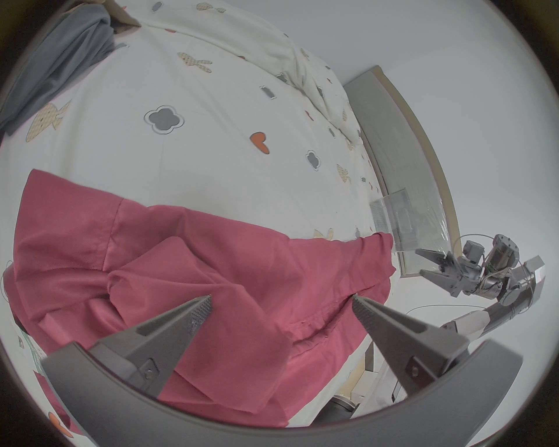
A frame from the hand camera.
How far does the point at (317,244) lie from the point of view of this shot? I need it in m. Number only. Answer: 0.209
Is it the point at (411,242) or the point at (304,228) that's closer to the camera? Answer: point at (304,228)
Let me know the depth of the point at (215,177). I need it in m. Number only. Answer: 0.159
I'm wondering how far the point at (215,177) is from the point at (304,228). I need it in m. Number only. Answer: 0.149
